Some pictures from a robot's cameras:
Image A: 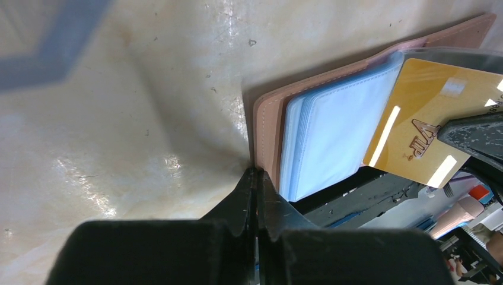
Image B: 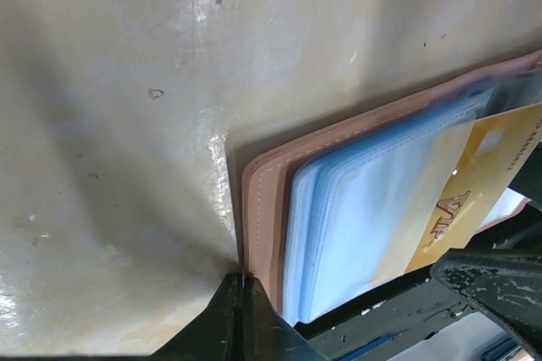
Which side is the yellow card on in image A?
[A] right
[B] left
[A]
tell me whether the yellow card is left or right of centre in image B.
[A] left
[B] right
[B]
